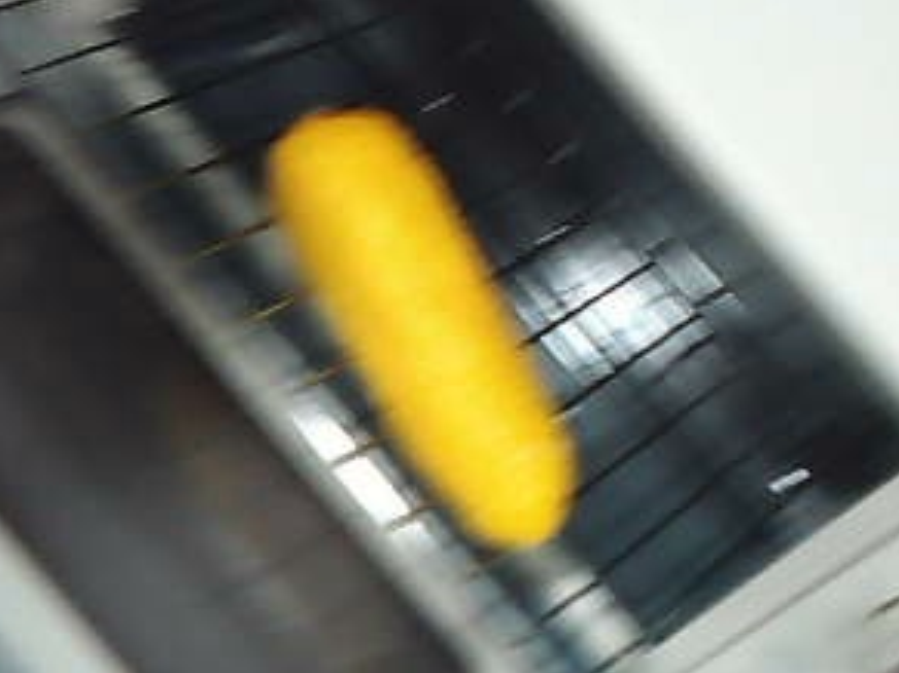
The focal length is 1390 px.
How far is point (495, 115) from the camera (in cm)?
52.6
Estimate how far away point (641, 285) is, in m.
0.527
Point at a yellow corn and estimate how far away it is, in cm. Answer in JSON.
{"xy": [430, 334], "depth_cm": 36.0}
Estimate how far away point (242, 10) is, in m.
0.465
